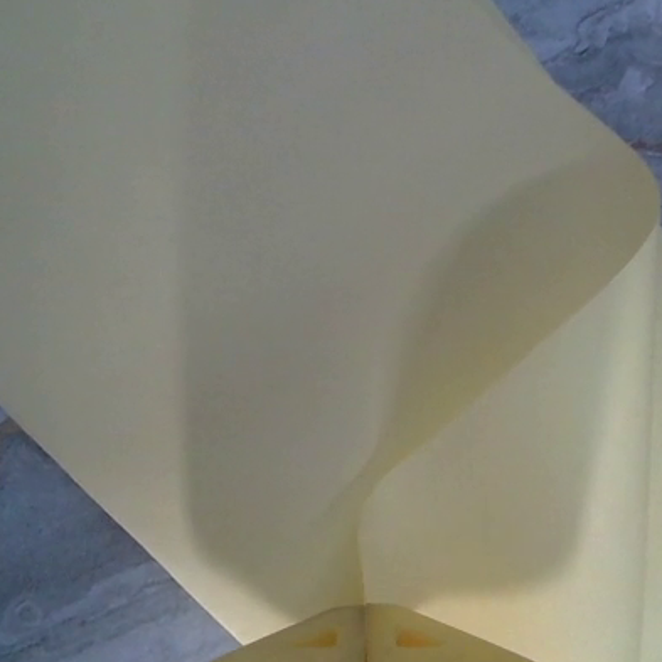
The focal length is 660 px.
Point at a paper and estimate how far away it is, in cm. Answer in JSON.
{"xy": [297, 263], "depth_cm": 10.0}
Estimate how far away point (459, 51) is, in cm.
10.7
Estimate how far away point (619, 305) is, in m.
0.113
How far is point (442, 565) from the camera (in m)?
0.105
